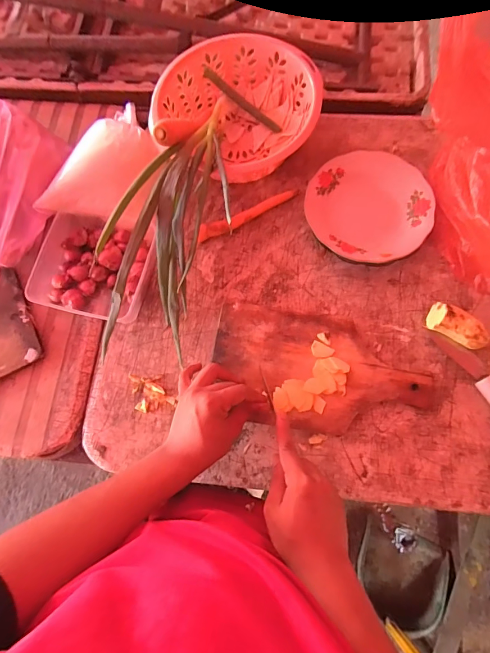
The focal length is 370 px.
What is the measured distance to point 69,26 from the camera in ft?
2.271

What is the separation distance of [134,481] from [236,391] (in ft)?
0.478

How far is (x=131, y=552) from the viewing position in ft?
1.050

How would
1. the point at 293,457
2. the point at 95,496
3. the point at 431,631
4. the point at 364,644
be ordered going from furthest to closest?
the point at 431,631, the point at 293,457, the point at 95,496, the point at 364,644

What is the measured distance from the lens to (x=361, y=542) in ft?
3.824

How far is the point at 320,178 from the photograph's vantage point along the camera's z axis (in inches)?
21.83

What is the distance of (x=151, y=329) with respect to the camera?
55.5 cm

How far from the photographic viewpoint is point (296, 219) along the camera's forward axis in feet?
1.915

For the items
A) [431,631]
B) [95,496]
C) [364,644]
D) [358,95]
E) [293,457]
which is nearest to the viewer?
[364,644]

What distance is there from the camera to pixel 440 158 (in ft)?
1.781

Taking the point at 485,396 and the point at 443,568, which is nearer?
the point at 485,396

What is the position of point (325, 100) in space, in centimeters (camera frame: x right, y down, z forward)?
(13.2, -36.9, 61.2)

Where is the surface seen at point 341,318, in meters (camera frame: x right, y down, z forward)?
(0.137, -0.011, 0.528)

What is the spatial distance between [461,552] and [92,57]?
1520 millimetres

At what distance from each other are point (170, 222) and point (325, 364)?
0.896 feet

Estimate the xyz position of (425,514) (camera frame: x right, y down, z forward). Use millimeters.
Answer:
(578, 603, 1201)

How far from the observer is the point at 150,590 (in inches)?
10.67

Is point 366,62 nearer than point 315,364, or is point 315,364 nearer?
point 315,364

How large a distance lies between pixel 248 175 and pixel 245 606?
512 mm

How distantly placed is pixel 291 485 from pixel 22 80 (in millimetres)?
779

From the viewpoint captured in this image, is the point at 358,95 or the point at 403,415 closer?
the point at 403,415

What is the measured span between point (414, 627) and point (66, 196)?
4.602 feet

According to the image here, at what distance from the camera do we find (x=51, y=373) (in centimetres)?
54.0
